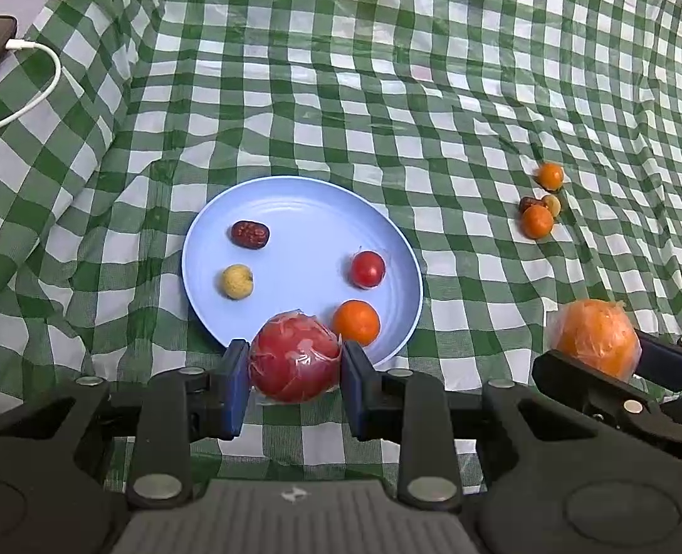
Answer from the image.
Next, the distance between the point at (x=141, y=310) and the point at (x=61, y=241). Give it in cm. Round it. 10 cm
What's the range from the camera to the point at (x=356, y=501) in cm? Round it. 6 cm
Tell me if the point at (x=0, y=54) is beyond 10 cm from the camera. Yes
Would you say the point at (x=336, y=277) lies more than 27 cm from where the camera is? Yes
